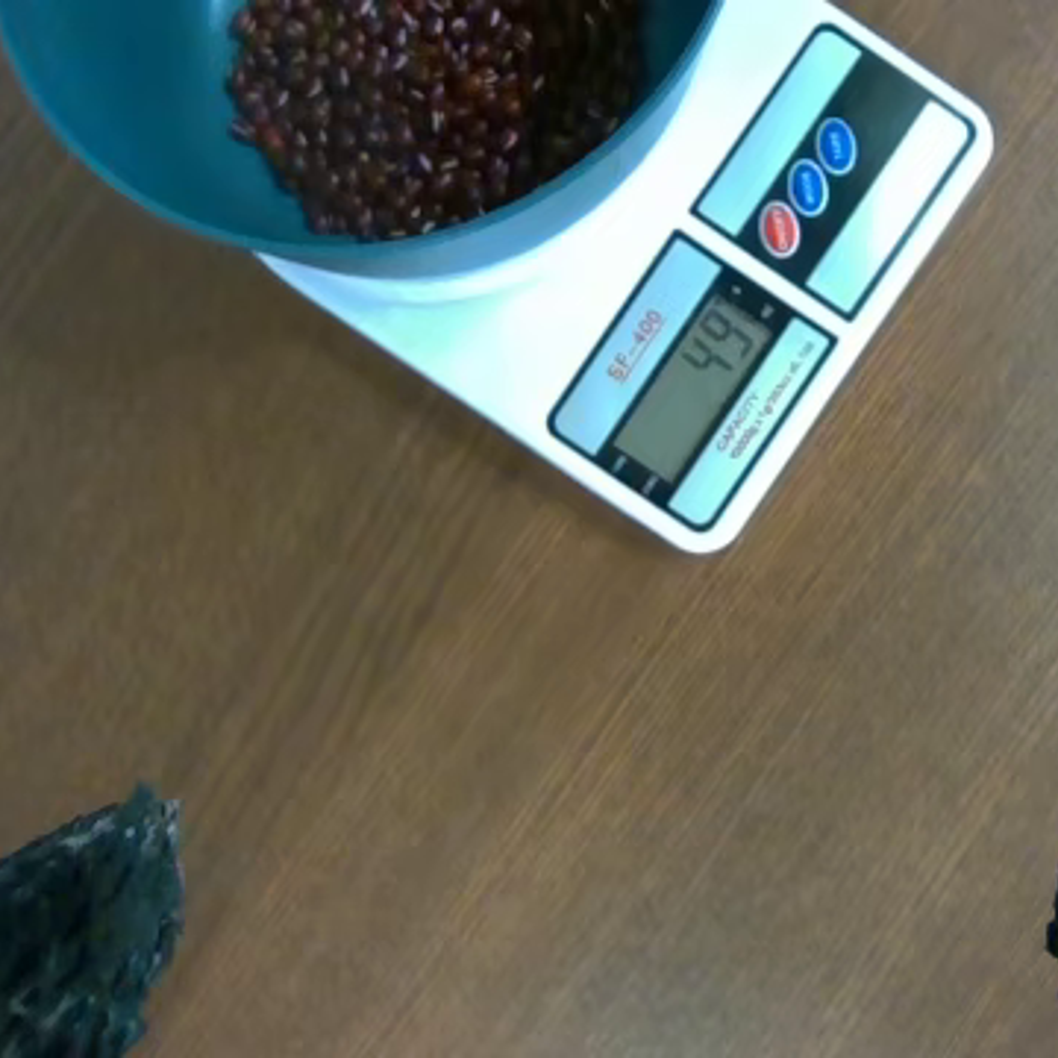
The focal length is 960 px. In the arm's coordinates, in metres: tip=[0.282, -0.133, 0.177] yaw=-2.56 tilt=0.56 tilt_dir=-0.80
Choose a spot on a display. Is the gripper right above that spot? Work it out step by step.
Display: at (727, 339)
Spot straight below the gripper: (704, 705)
Error right in the image ≈ 0.007 m
Error up in the image ≈ 0.104 m
Image right, in the arm's axes = (cos(yaw), sin(yaw)) = (cos(-2.56), sin(-2.56)) = (-0.836, -0.549)
Image up, in the arm's axes = (-sin(yaw), cos(yaw)) = (0.549, -0.836)
Move = error right × image right + error up × image up = 0.007 × (-0.836, -0.549) + 0.104 × (0.549, -0.836) = (0.051, -0.091) m
New position = tip + move = (0.282, -0.133) + (0.051, -0.091) = (0.333, -0.224) m
Length of the move = √(0.051² + (-0.091)²) = 0.104 m
Lined up (within 0.02 m)? 0.104 ≥ 0.02, so no
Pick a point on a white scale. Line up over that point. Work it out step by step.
White scale: at (648, 348)
Spot straight below the gripper: (704, 705)
Error right in the image ≈ -0.015 m
Error up in the image ≈ 0.101 m
Image right, in the arm's axes = (cos(yaw), sin(yaw)) = (cos(-2.56), sin(-2.56)) = (-0.836, -0.549)
Image up, in the arm's axes = (-sin(yaw), cos(yaw)) = (0.549, -0.836)
Move = error right × image right + error up × image up = -0.015 × (-0.836, -0.549) + 0.101 × (0.549, -0.836) = (0.068, -0.076) m
New position = tip + move = (0.282, -0.133) + (0.068, -0.076) = (0.350, -0.209) m
Length of the move = √(0.068² + (-0.076)²) = 0.102 m
Lined up before moving (within 0.02 m)? 0.102 ≥ 0.02, so no
